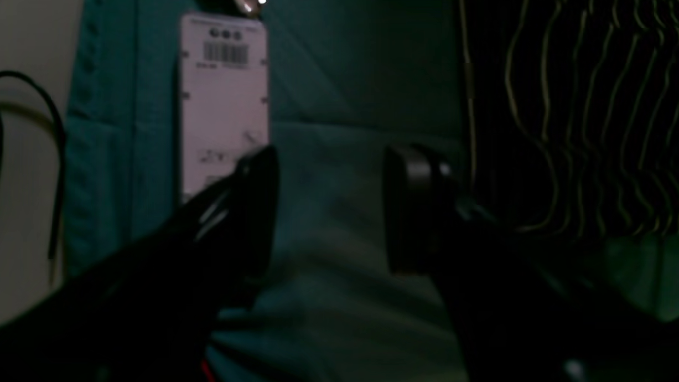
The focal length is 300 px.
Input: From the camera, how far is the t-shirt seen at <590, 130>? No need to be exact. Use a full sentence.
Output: Seen from the camera, the t-shirt seen at <590, 130> lies at a depth of 266 millimetres.
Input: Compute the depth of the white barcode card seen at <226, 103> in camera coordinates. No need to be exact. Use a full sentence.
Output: The depth at the white barcode card seen at <226, 103> is 167 millimetres.
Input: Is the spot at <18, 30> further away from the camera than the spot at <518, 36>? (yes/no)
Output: No.
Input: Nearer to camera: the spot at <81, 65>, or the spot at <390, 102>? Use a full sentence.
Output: Between the spot at <81, 65> and the spot at <390, 102>, the one closer to the camera is the spot at <81, 65>.
